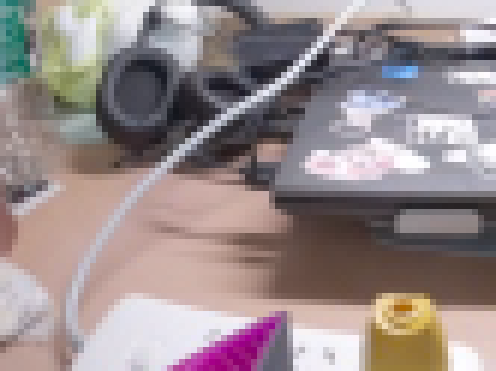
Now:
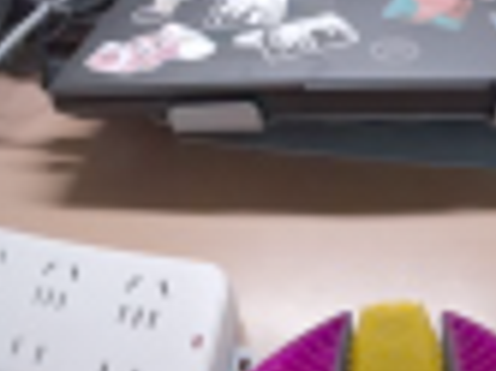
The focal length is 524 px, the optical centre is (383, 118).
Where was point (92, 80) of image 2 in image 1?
[316, 184]
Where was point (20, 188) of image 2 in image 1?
[213, 277]
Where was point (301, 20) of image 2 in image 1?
[495, 141]
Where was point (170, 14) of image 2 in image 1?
[369, 129]
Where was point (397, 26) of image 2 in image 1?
out of view
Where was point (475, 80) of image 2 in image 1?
out of view
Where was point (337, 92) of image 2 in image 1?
out of view
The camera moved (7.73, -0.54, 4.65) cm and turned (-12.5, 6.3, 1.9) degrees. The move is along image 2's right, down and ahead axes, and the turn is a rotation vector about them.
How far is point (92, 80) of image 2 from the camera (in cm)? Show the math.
Same point in image 1: (316, 184)
Lens distortion: too large to triangulate
Estimated depth: about 22.8 cm
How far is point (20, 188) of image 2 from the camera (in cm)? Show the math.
Same point in image 1: (213, 277)
Lens distortion: too large to triangulate
Estimated depth: about 24.6 cm
